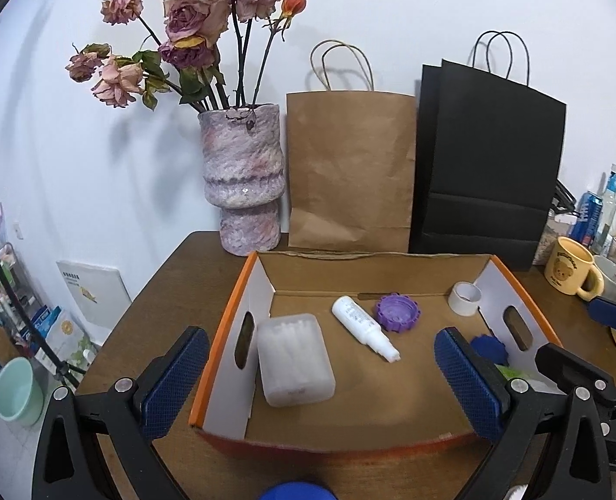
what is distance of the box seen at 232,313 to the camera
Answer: 23.3 centimeters.
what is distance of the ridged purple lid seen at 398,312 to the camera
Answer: 29.4 centimeters.
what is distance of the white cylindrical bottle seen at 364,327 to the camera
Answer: 27.1 centimeters.
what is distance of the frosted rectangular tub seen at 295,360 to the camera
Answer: 22.5 centimeters.
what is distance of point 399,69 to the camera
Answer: 35.1 centimeters.
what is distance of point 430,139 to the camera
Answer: 32.9 centimeters.
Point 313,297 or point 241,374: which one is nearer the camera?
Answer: Point 241,374.
